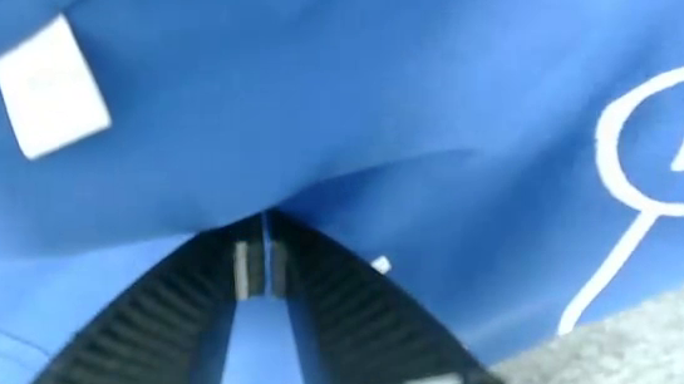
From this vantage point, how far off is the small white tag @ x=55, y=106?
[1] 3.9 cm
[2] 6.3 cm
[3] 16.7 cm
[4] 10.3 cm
[4] 10.3 cm

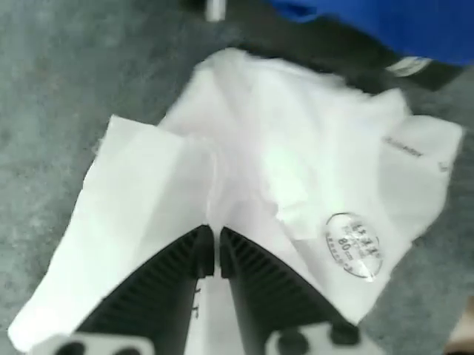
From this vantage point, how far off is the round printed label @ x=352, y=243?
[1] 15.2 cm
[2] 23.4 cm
[1] 15.2 cm

